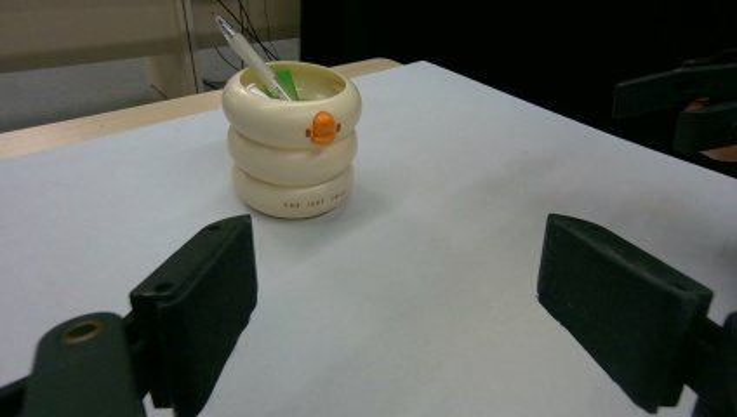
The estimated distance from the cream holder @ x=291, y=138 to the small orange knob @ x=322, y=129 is 0.9 in.
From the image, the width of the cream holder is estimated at 3.7 in.
